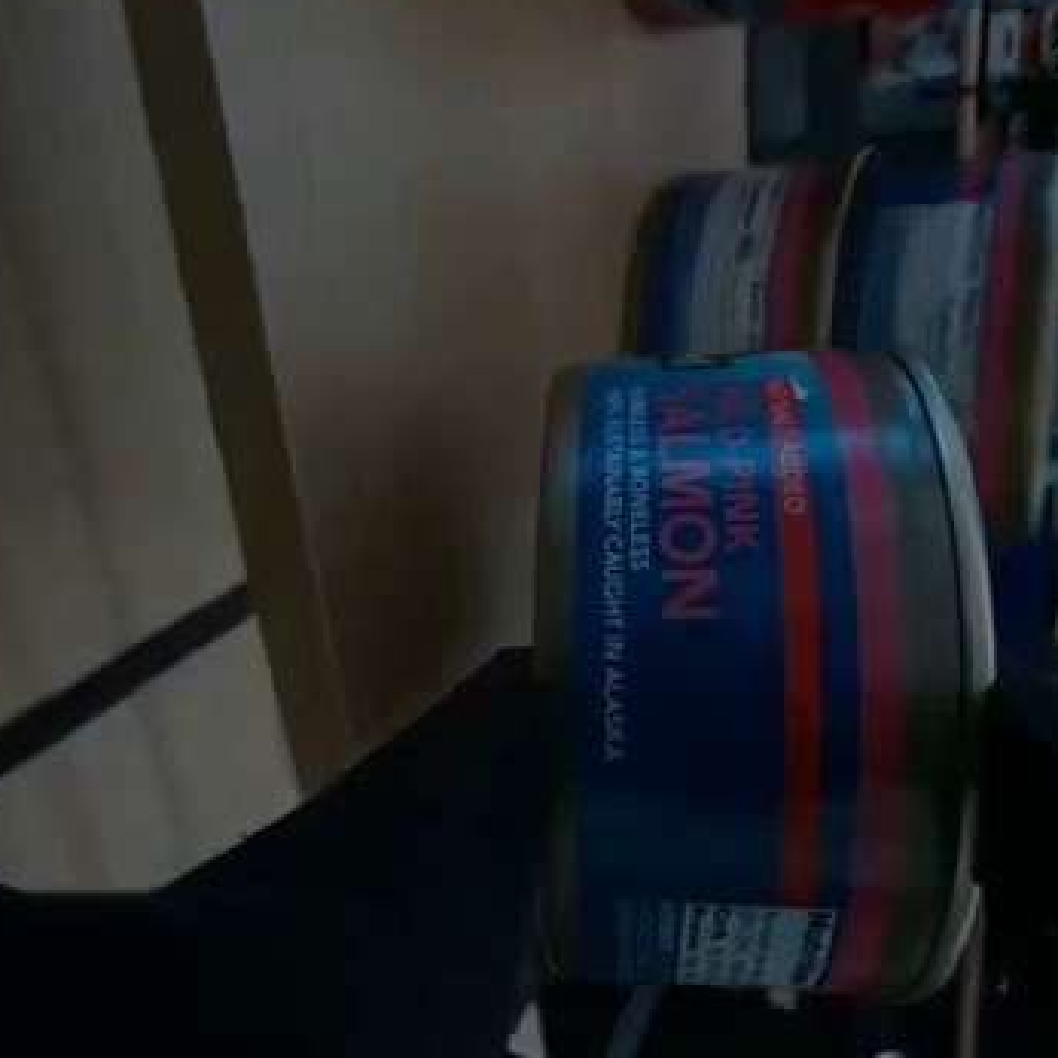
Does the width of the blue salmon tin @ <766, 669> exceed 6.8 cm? no
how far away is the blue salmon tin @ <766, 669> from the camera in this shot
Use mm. 92
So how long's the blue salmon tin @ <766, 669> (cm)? 6.8
